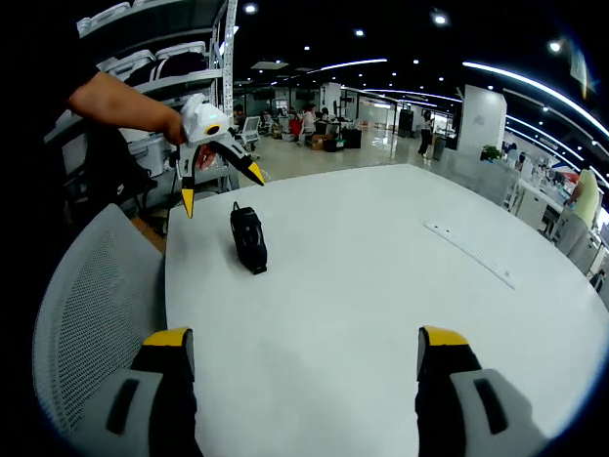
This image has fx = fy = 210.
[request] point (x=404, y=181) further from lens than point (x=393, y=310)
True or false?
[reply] True
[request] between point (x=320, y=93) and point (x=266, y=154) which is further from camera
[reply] Point (x=320, y=93).
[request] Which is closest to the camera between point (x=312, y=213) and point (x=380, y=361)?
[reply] The nearer one is point (x=380, y=361).
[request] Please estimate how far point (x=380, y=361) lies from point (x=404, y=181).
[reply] I'd say 73.7 centimetres.
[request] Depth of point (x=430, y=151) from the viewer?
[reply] Roughly 466.0 centimetres from the viewpoint.
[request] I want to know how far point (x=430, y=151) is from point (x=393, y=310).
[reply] approx 596.1 centimetres
